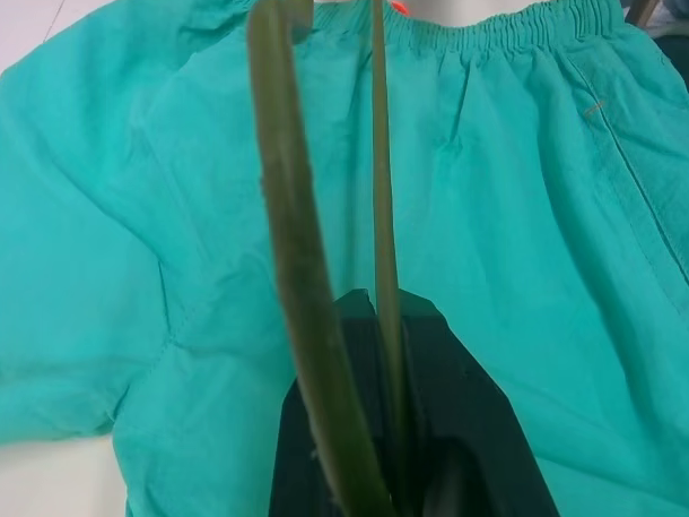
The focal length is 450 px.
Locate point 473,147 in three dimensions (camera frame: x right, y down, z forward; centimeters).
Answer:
(6.2, -5.4, 21.8)

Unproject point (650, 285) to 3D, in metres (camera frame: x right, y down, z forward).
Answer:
(0.121, 0.011, 0.177)

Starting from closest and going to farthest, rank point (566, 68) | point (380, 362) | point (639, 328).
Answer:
point (380, 362) → point (639, 328) → point (566, 68)

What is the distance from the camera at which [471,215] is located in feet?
0.674

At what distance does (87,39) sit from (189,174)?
4.74 inches

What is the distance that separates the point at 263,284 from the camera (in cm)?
19.8

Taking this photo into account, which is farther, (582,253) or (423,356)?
(582,253)

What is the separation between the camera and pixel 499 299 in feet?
0.615

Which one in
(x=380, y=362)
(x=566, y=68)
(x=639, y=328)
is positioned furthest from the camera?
(x=566, y=68)

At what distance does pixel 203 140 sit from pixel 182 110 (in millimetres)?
23

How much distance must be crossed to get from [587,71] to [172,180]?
0.213m

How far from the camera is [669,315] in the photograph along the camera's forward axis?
0.170 meters

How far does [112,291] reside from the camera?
0.205 m

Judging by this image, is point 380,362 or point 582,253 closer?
point 380,362

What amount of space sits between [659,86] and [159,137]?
0.799ft

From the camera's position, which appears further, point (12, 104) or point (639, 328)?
point (12, 104)

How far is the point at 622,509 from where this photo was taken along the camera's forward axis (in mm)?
149

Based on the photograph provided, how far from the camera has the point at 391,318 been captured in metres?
0.077

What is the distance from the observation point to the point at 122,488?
16.7 cm

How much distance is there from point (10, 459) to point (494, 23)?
30.9cm

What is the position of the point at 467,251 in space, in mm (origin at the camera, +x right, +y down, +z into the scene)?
(54, -3, 197)

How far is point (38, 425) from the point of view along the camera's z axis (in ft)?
0.583
